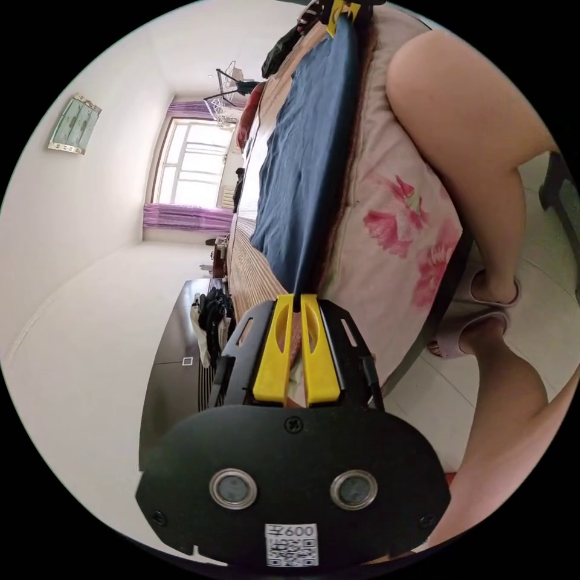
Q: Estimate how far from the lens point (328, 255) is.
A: 0.238 metres
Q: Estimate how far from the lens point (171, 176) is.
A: 3.234 metres
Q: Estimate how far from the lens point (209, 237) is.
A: 4.279 metres
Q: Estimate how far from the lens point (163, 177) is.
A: 3.151 metres
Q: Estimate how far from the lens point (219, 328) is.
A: 1.049 metres
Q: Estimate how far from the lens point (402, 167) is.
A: 0.153 metres
